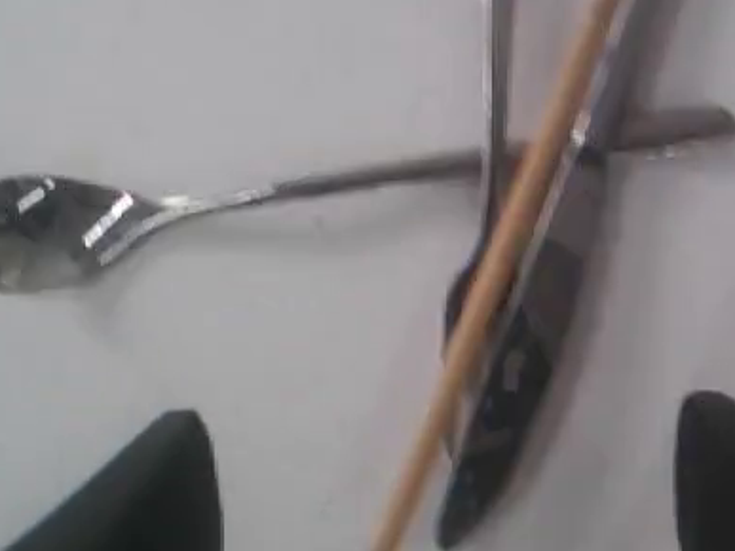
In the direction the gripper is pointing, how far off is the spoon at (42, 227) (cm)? 15.0cm
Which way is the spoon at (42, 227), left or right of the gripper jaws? left
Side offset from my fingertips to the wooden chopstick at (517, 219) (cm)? right 2.6cm
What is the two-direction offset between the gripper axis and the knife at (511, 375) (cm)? right 2.4cm, down 4.2cm
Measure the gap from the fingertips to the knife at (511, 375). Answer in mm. 135mm
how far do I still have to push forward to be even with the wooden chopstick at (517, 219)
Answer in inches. 5.4in
